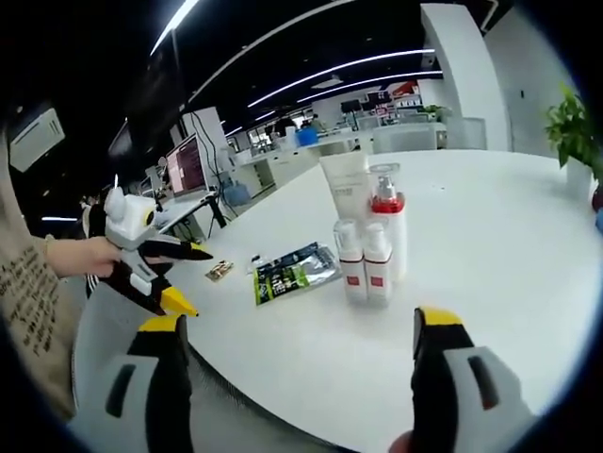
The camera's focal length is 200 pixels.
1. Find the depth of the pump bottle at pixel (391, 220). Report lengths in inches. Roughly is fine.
About 8 in.
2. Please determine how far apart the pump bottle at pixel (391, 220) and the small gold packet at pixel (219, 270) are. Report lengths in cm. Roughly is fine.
Just about 40 cm.
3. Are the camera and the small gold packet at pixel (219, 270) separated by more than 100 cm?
no
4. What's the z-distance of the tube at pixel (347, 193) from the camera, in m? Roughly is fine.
Estimated at 0.23 m.
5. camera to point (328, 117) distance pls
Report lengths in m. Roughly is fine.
I'd estimate 4.85 m.
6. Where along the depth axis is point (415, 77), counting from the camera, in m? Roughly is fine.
Point (415, 77) sits about 3.51 m away.
